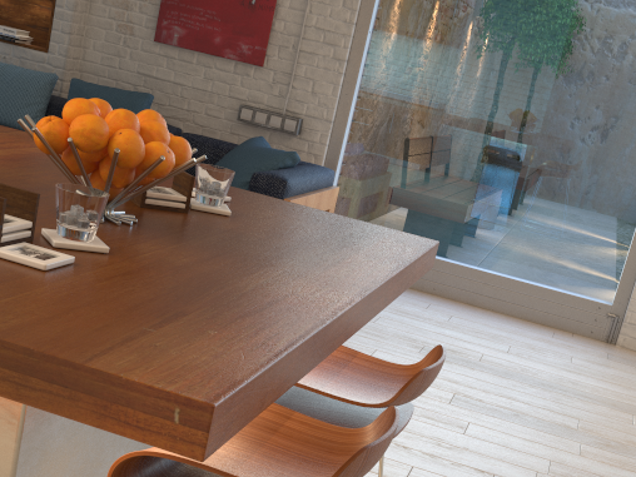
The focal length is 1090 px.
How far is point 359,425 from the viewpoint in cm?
225

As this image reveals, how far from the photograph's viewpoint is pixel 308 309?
1.80 m

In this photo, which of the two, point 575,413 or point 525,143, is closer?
point 575,413

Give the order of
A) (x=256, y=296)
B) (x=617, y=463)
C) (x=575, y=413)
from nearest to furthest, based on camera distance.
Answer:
(x=256, y=296) < (x=617, y=463) < (x=575, y=413)

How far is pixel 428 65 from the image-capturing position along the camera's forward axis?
682 cm

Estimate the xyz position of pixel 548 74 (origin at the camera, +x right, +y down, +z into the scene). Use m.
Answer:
(1.36, -0.95, 6.64)

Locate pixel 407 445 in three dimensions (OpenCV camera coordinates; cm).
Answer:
(33, 77, 401)

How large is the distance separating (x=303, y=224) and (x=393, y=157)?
436 centimetres

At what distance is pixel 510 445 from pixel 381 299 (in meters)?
2.30

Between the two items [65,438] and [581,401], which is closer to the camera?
[65,438]

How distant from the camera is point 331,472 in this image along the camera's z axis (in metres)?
1.81

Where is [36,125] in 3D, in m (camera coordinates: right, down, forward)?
(-0.52, -0.21, 2.05)

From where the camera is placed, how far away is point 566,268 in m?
6.73

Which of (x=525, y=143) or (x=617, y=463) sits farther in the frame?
(x=525, y=143)

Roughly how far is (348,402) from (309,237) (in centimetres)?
46

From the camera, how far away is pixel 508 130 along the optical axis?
6.73 metres

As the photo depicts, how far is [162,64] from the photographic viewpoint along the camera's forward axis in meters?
7.16

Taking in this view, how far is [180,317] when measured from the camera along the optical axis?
1573 mm

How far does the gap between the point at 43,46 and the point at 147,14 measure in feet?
2.53

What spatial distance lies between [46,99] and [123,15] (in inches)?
31.4

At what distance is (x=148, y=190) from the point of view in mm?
2384

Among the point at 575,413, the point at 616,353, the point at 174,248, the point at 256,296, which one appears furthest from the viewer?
the point at 616,353

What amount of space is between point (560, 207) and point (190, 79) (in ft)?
8.06
